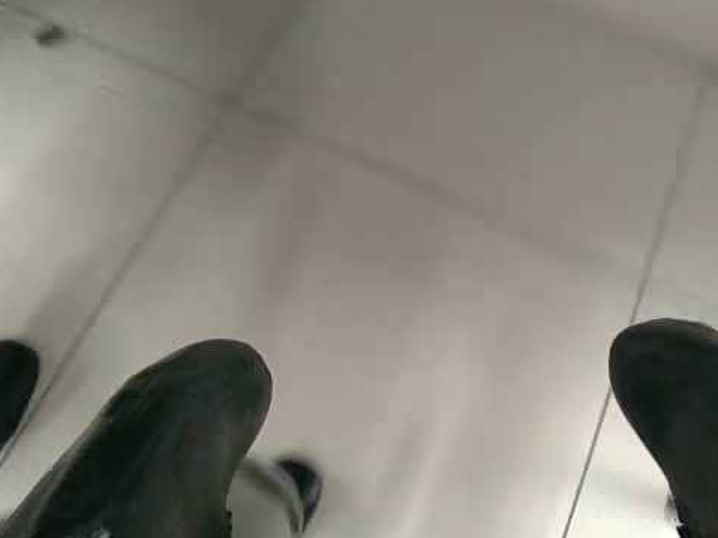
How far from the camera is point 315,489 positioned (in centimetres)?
57.1

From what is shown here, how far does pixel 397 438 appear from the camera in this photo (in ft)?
1.99

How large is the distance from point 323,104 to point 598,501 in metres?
0.61

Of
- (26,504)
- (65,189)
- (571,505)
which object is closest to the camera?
(26,504)

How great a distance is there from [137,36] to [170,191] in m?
0.26

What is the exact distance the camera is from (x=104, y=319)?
66.4 centimetres

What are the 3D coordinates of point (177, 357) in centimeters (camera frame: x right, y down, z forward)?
(-2.5, 1.2, 8.4)

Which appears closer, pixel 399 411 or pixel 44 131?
pixel 399 411

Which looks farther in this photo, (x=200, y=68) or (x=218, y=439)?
(x=200, y=68)

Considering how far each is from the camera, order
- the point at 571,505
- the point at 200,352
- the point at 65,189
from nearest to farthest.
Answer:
the point at 200,352, the point at 571,505, the point at 65,189

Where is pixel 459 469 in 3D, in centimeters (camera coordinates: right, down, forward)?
(10.1, 20.2, 59.9)

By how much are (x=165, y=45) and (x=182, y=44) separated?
0.02 meters

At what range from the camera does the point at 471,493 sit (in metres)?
0.59

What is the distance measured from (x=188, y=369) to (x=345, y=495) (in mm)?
541

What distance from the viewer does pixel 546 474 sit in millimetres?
602

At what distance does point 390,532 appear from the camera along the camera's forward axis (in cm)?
57.1

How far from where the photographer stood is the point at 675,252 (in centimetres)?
70.4

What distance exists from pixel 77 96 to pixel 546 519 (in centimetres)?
80.4

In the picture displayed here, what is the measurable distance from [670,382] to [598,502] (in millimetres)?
594

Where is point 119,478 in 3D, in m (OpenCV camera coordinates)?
(-0.024, 0.021, 0.060)

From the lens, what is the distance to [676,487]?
0.267 ft

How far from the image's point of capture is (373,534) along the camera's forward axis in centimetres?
56.9

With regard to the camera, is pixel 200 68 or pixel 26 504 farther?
pixel 200 68
